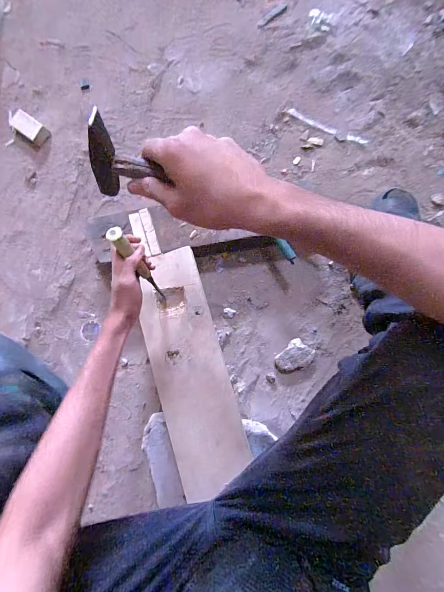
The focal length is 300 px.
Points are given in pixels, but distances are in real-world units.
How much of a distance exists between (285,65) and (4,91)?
0.781 metres

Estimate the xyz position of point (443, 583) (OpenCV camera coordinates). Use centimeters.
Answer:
(50.6, 65.5, 67.5)

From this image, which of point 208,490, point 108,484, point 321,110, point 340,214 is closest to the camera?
point 340,214

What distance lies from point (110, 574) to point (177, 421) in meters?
0.241

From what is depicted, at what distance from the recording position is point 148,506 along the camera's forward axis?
0.656 meters

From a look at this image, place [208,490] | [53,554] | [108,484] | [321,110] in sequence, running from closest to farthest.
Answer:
[53,554] < [208,490] < [108,484] < [321,110]

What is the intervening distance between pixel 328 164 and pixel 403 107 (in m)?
0.258

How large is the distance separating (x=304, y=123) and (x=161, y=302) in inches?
23.66

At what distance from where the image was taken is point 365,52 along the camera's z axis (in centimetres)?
79.8

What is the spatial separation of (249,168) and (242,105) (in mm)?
679

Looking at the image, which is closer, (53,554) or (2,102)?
(53,554)

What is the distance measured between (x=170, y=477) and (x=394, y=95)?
107.5 cm

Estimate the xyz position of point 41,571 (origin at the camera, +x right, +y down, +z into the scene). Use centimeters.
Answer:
(-15.8, 24.2, 26.0)

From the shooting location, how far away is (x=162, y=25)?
2.734 ft

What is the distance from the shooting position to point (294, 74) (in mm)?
796

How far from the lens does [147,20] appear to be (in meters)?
0.840

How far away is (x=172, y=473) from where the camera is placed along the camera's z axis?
0.598 metres

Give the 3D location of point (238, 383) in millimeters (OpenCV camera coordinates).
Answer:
(39, 205, 688)

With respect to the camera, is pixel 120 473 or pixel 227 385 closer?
pixel 227 385

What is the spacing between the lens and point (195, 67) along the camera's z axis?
2.640 ft

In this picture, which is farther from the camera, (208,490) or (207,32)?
(207,32)

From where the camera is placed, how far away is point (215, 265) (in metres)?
0.730

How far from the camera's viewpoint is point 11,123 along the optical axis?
2.590 feet
